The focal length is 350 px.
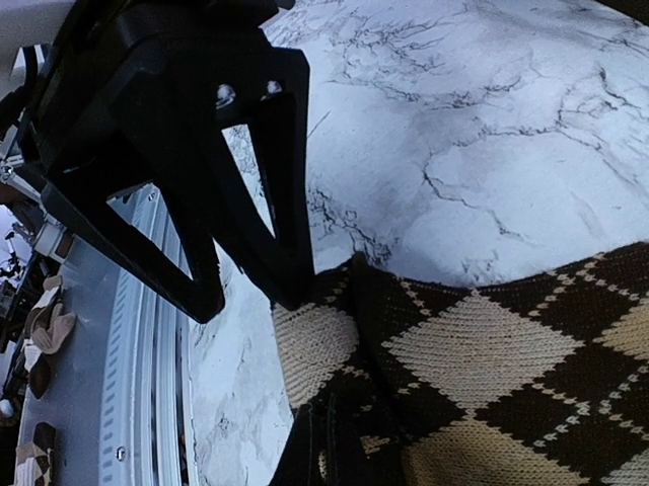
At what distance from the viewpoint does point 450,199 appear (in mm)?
127

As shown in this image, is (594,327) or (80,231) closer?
(594,327)

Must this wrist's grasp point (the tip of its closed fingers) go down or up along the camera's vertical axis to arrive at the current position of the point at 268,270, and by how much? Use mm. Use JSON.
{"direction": "up", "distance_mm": 44}

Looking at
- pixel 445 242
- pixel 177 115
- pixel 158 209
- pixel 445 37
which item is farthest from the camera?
pixel 158 209

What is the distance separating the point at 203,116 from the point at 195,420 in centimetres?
14.6

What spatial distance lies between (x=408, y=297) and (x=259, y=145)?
0.067 metres

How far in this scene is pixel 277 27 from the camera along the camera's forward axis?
0.461 m

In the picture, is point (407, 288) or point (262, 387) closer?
point (407, 288)

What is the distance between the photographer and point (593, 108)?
3.99 inches

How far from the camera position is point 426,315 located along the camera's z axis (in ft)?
0.324

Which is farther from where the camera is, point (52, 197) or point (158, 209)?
point (158, 209)

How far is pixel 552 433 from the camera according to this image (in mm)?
63

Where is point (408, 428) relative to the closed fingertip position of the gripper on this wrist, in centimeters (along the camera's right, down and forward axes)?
(2.6, 0.3, -0.4)

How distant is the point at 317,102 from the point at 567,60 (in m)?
0.164

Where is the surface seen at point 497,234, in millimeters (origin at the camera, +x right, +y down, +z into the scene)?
(61, -2, 108)

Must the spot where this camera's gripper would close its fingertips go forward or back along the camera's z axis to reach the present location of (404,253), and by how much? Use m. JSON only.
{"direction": "forward", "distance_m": 0.035}

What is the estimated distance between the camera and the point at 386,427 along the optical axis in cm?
9.0

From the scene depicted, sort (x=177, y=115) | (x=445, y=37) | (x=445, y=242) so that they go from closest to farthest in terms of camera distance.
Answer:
(x=177, y=115) < (x=445, y=242) < (x=445, y=37)

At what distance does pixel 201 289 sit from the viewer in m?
0.126

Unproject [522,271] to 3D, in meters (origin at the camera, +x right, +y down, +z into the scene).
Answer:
(0.064, 0.010, 0.096)

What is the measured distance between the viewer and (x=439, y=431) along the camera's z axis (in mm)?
82

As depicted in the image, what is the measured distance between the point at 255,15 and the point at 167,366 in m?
0.192

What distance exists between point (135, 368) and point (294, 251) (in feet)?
0.597

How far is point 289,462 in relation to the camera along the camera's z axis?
0.064 m

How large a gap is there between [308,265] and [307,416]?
45 mm

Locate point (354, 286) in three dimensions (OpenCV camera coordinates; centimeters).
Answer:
(1.2, 1.4, 11.0)

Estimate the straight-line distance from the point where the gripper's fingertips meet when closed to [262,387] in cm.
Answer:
5.0
